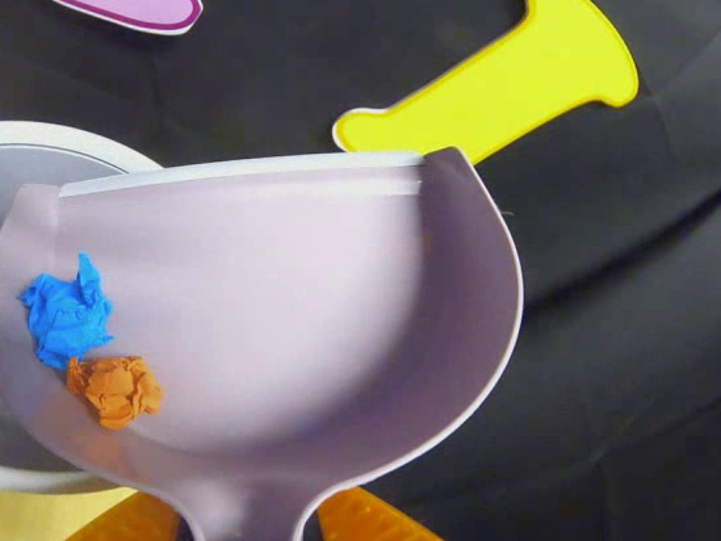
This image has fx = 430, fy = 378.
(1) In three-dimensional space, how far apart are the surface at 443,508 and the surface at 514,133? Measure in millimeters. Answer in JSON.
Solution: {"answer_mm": 651}
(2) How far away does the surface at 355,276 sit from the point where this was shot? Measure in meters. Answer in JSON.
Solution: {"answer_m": 0.179}
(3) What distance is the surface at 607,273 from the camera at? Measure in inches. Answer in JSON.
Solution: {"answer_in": 22.6}
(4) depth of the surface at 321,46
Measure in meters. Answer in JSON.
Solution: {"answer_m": 0.320}
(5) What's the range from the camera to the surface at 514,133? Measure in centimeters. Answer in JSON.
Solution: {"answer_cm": 41.8}
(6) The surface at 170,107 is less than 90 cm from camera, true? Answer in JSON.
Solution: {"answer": true}
